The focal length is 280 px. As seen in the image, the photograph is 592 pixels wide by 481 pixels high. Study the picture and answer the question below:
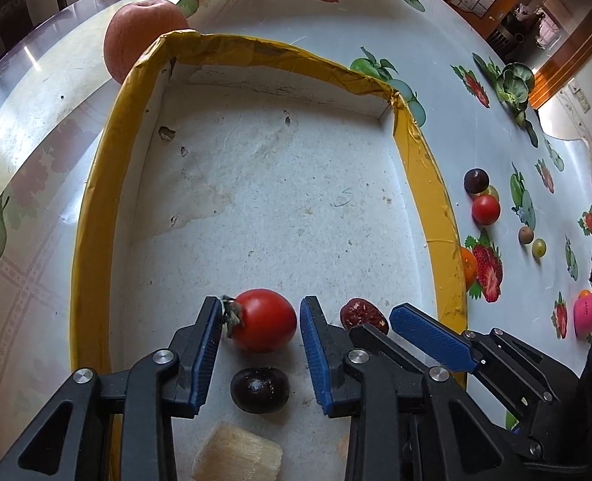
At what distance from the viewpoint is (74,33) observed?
193 mm

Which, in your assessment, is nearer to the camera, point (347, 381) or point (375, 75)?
point (347, 381)

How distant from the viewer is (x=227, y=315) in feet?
0.348

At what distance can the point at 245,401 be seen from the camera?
0.343 ft

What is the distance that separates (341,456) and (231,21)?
1.184 ft

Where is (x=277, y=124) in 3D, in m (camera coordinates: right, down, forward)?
(-0.012, -0.080, 0.180)

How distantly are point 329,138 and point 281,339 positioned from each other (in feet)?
0.480

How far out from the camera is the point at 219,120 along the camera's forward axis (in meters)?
0.165

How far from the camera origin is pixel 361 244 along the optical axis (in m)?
0.172

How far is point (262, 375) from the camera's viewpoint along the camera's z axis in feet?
0.366

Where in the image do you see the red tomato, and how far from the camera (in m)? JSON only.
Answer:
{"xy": [263, 320], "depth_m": 0.104}

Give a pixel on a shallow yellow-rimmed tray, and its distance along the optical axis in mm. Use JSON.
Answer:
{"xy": [95, 226], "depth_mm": 85}

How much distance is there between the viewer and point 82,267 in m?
0.075

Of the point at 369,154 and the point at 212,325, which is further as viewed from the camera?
the point at 369,154

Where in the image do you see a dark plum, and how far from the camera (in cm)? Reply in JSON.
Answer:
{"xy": [259, 390], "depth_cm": 10.6}

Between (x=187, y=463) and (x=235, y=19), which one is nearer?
(x=187, y=463)

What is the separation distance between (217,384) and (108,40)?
9.07 inches

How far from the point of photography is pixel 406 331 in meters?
0.142

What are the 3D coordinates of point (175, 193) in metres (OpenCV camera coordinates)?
(-0.067, -0.026, 0.141)

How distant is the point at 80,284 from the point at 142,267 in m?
0.051

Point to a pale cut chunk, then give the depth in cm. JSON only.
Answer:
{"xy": [236, 461], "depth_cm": 8.3}

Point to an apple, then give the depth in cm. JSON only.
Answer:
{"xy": [142, 41], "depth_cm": 12.5}
